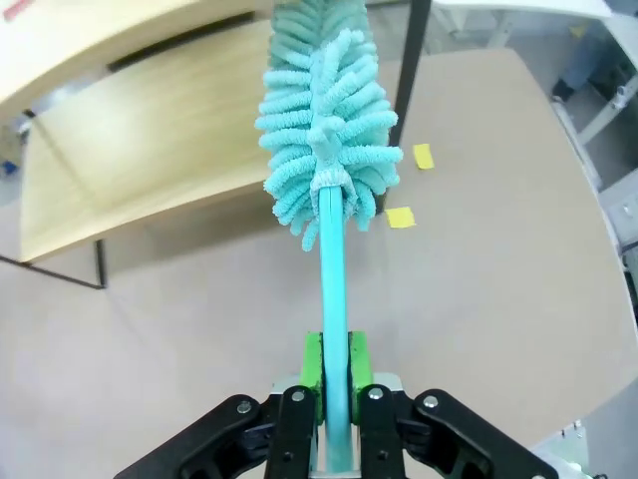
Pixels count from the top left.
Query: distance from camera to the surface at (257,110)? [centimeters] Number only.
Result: 31.6
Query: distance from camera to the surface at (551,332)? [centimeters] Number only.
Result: 40.2
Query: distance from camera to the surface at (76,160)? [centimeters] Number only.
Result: 31.8
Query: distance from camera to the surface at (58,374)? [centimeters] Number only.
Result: 42.5
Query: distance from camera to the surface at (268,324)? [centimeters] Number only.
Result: 42.9
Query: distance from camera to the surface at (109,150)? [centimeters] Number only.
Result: 31.8
